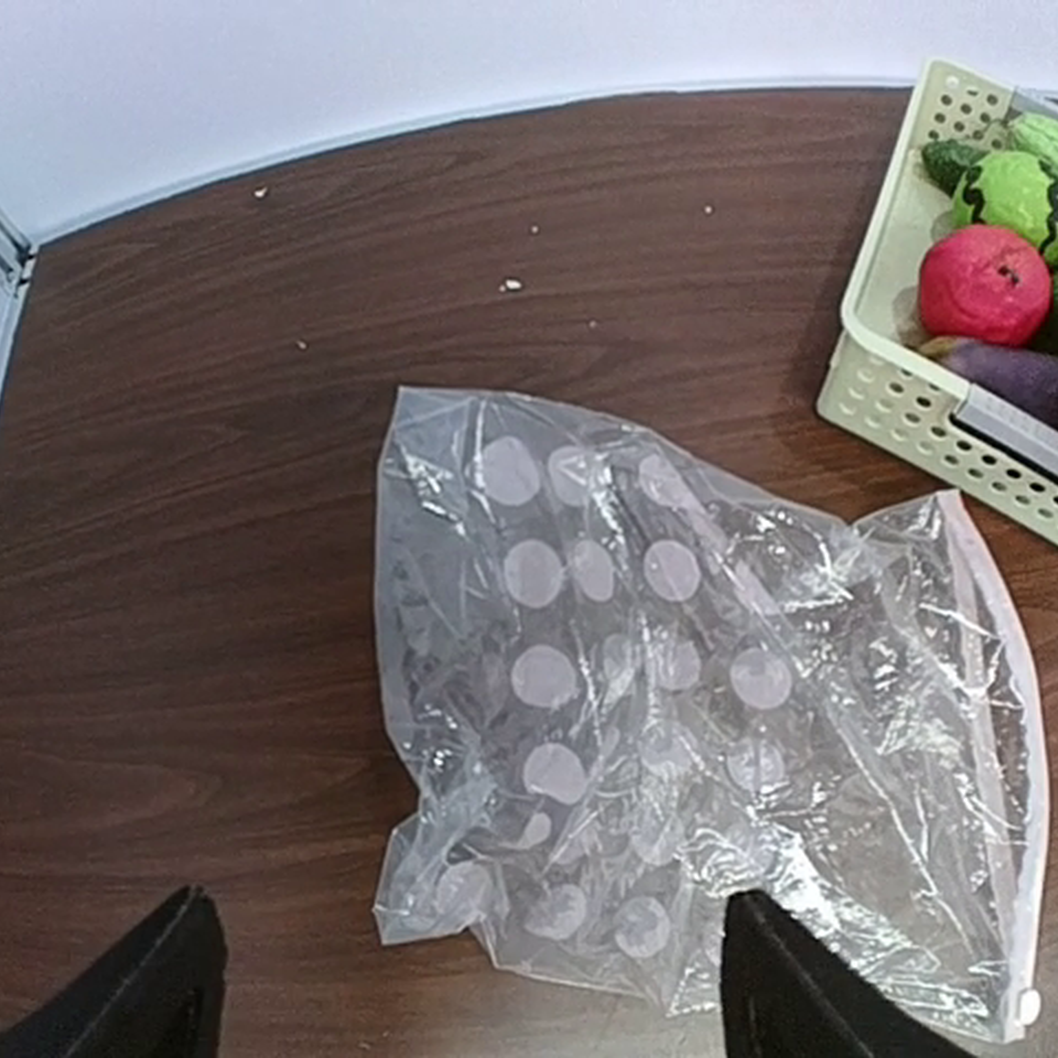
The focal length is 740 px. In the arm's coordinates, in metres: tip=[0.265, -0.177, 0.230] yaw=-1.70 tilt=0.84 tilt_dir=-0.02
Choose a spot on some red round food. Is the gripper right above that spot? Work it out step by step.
Red round food: pixel (986, 281)
Going straight down, the gripper lands at: (532, 884)
Error right in the image: about 0.246 m
Error up in the image: about 0.256 m
Image right, in the arm's axes = (cos(yaw), sin(yaw)) = (cos(-1.70), sin(-1.70)) = (-0.129, -0.992)
Image up, in the arm's axes = (-sin(yaw), cos(yaw)) = (0.992, -0.129)
Move = error right * image right + error up * image up = 0.246 * (-0.129, -0.992) + 0.256 * (0.992, -0.129) = (0.222, -0.277) m
Target = tip + move = (0.265, -0.177) + (0.222, -0.277) = (0.487, -0.454) m
Length of the move = sqrt(0.222^2 + (-0.277)^2) = 0.355 m
Lined up (within 0.02 m)? 0.355 >= 0.02, so no
